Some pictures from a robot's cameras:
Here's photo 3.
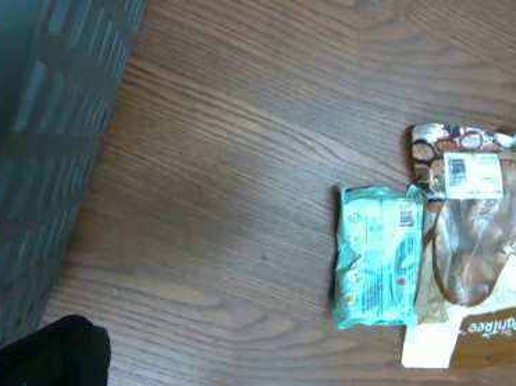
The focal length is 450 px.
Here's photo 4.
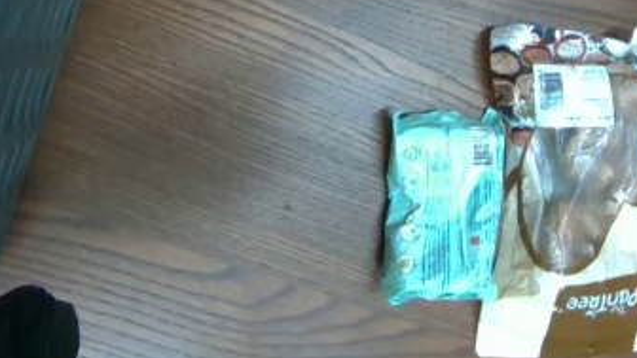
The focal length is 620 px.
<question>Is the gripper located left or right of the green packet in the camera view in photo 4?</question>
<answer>left</answer>
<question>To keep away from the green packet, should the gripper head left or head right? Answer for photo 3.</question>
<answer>left</answer>
